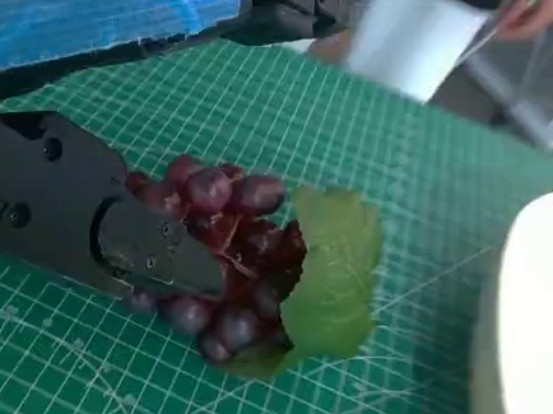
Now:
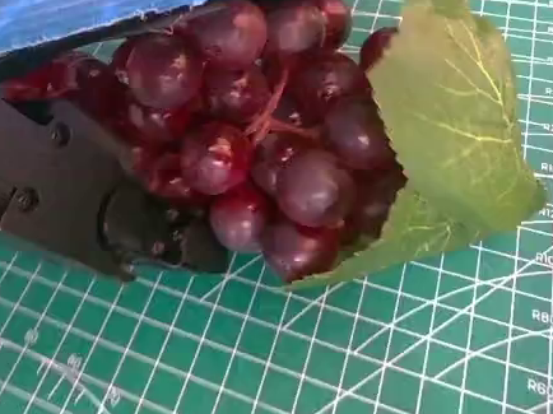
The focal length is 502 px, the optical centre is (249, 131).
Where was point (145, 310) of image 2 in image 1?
[130, 316]
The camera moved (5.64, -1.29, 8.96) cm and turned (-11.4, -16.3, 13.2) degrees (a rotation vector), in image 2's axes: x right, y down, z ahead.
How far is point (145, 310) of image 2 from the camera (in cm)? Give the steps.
Match in image 1: (130, 316)
Lens distortion: small
Corrected for the turn = (130, 316) rotated by (11.4, 16.3, -13.2) degrees = (308, 212)
Shift in x = 308 - 145 = 163 px
Pixels from centre = 308 - 249 = 59 px
Depth = (focal length * move right - pixels from centre * move ahead) / shift = (502 * 5.64 - 59 * 8.96) / 163 = (2831.28 - 528.64) / 163 = 2302.64 / 163 = 14.1 cm
